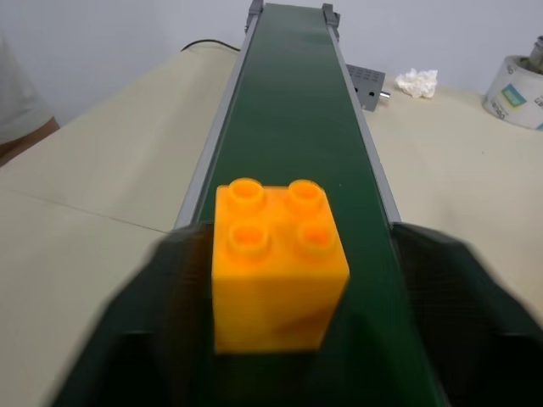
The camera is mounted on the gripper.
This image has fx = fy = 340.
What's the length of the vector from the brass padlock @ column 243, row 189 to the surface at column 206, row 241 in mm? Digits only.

Not in this picture.

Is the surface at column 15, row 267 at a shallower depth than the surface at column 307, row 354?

No.

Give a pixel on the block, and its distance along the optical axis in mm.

column 278, row 264, 78 mm

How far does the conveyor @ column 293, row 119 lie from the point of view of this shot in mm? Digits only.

190

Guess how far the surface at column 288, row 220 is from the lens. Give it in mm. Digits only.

89

